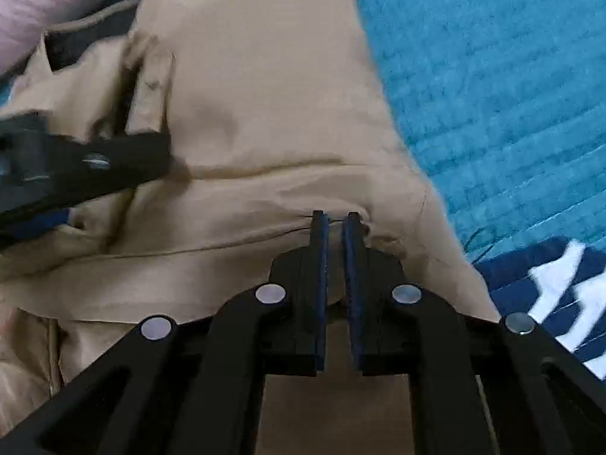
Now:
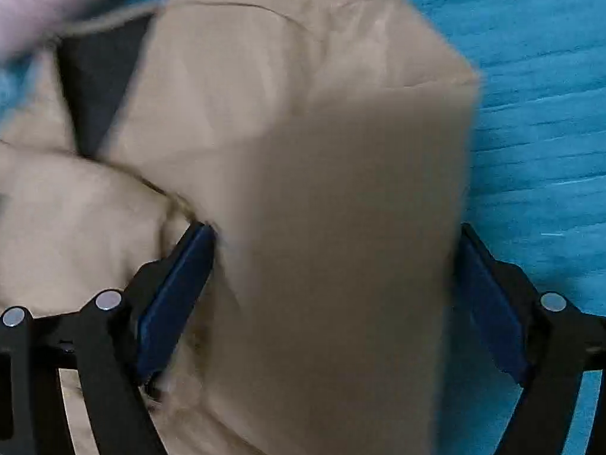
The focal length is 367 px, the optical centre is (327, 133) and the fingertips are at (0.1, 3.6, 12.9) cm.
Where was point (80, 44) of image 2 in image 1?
[63, 41]
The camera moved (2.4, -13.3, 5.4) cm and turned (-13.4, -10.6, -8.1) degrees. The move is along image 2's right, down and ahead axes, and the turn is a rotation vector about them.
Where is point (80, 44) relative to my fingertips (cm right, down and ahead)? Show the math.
In image 1: (63, 41)
Lens distortion: too large to triangulate
Depth ≈ 25.0 cm
Right of the camera ≈ -20.7 cm
Down from the camera ≈ -7.5 cm
Offset = (right, down, depth) − fingertips = (-20.7, -7.5, 25.0) − (0.1, 3.6, 12.9) = (-20.8, -11.1, 12.1) cm
Between the fingers? no
